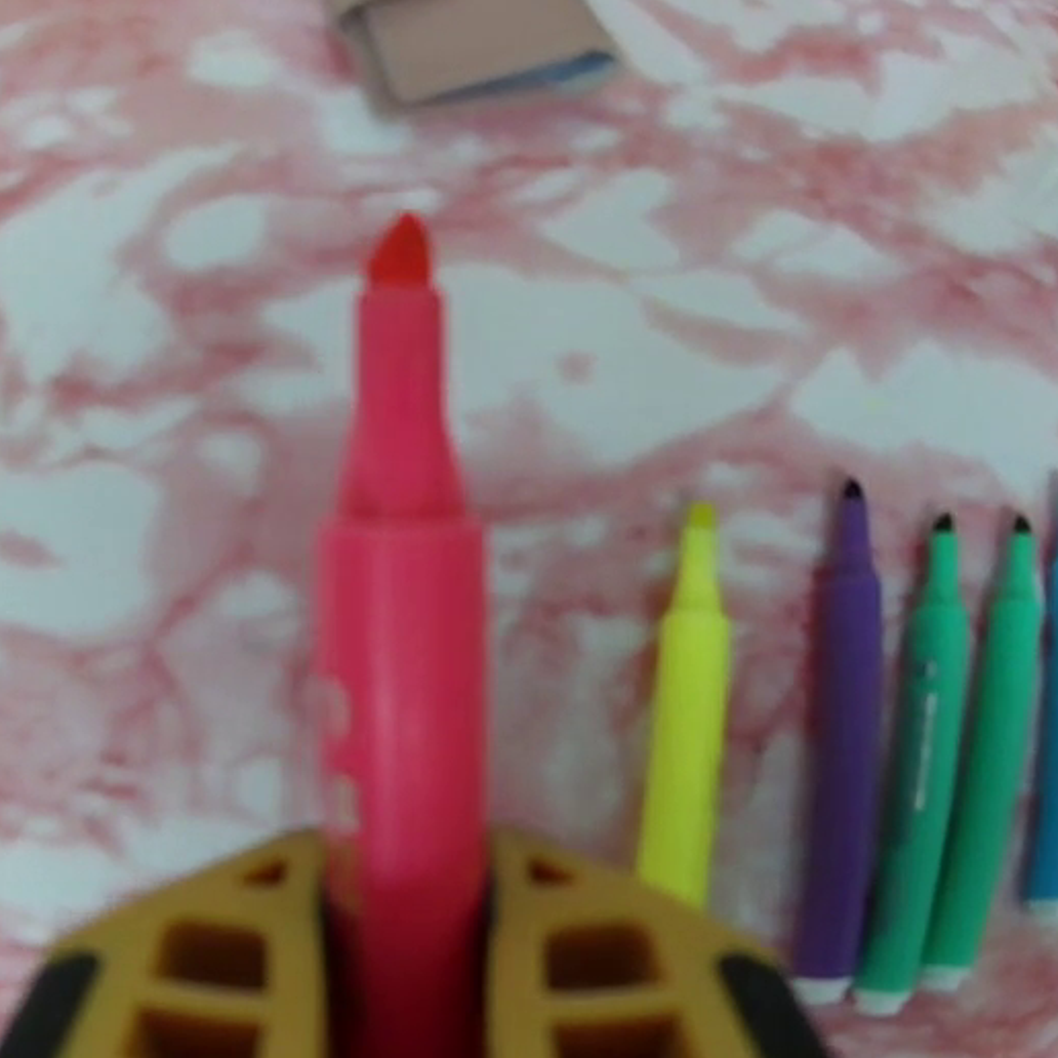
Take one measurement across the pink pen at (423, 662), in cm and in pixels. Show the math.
Physical size ≈ 1.4 cm
Opposite edges: (318, 664), (484, 662)
Size in the image = √((484 - 318)² + (664 - 662)²) = 166 px
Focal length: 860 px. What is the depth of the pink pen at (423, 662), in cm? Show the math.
Depth = focal length · physical size / size in the image = 860 · 1.4 / 166 = 7.3 cm
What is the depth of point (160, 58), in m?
0.26
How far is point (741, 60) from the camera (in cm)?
25.7
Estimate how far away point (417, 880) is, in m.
0.07
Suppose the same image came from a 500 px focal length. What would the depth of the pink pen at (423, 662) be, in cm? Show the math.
Depth = focal length · physical size / size in the image = 500 · 1.4 / 166 = 4.2 cm
